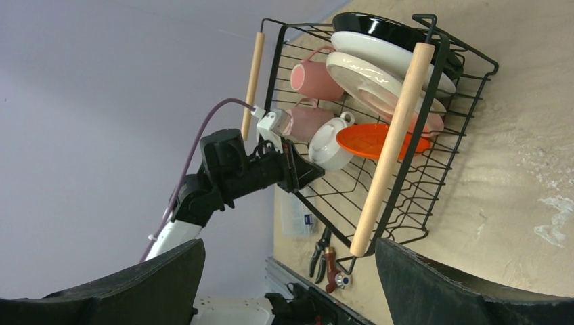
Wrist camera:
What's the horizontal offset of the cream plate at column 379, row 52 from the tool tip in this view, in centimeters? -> Right: 11.4 centimeters
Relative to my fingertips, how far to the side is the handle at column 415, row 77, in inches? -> Right: 5.0 inches
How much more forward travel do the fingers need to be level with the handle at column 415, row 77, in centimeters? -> ~18.9 centimeters
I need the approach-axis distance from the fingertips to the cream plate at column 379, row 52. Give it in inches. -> ~11.0 inches
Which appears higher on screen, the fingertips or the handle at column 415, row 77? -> The handle at column 415, row 77
